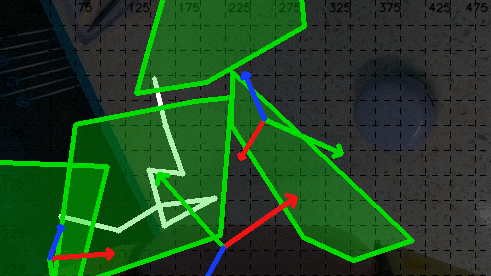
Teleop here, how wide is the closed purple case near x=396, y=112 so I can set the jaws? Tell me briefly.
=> About 4.7 centimetres across.
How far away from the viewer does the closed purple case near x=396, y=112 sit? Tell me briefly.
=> 20.5 centimetres or so.
